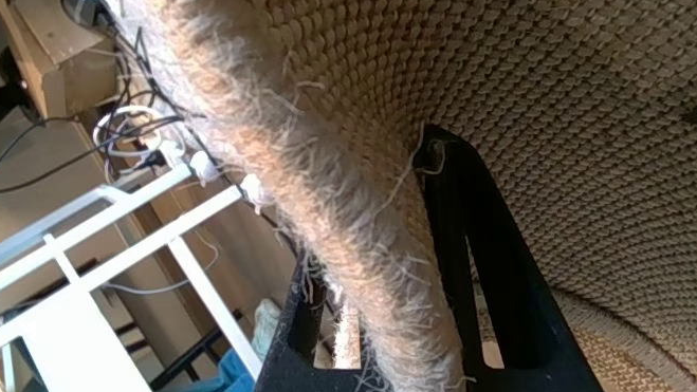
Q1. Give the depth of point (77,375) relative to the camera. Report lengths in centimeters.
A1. 116.6 centimeters

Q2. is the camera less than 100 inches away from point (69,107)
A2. yes

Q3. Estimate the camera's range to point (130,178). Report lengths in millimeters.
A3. 1342 millimeters

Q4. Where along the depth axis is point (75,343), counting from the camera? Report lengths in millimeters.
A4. 1197 millimeters

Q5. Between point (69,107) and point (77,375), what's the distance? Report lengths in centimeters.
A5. 54.3 centimeters

